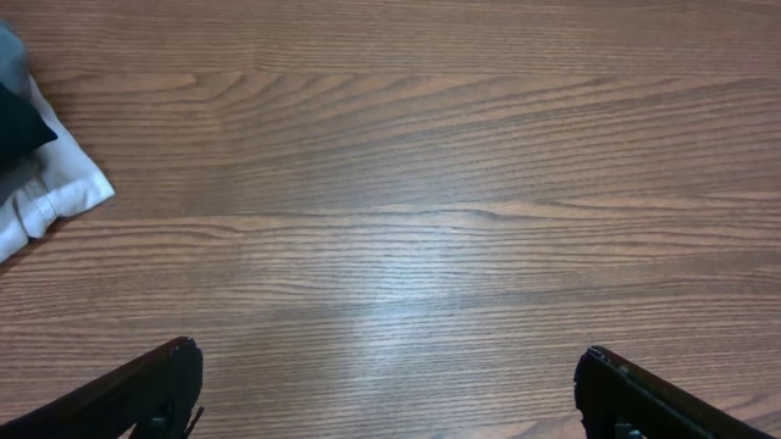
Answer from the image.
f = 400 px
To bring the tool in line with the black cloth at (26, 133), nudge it left.
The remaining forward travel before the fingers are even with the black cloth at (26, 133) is 0.14 metres.
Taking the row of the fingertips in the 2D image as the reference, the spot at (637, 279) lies above it.
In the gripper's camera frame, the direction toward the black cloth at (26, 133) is up.
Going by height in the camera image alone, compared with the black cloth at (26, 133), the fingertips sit lower.
